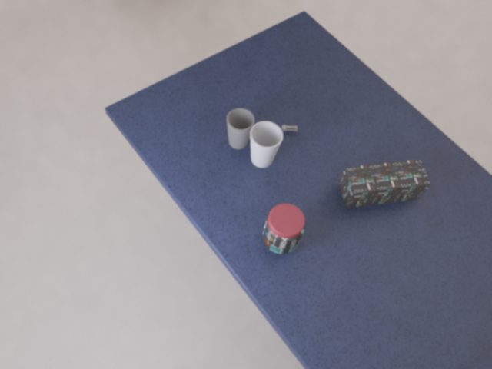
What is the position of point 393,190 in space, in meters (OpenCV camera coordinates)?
(0.347, 0.014, 1.147)

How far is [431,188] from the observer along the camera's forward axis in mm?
1239

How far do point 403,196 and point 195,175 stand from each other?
0.512 m

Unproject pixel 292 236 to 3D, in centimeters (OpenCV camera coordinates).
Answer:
(9.9, 11.0, 103.6)

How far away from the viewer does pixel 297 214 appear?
1.058 m

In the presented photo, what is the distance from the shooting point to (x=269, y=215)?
41.45 inches

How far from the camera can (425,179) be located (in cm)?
116.0

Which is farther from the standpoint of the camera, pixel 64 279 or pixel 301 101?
pixel 64 279

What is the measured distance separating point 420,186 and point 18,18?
2.190m

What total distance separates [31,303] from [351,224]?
47.62 inches

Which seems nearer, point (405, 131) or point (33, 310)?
point (405, 131)

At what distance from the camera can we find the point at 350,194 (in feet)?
3.779

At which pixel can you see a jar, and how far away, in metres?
(284, 228), 1.038 metres

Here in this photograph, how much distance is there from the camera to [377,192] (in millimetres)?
1143

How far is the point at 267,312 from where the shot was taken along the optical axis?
1041 millimetres

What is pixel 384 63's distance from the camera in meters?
2.494

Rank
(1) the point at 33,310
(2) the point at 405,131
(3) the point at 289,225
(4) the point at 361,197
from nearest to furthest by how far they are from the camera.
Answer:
1. (3) the point at 289,225
2. (4) the point at 361,197
3. (2) the point at 405,131
4. (1) the point at 33,310

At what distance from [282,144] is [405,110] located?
1.243 ft

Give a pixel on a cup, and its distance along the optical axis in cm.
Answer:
[265,138], 121.9 cm
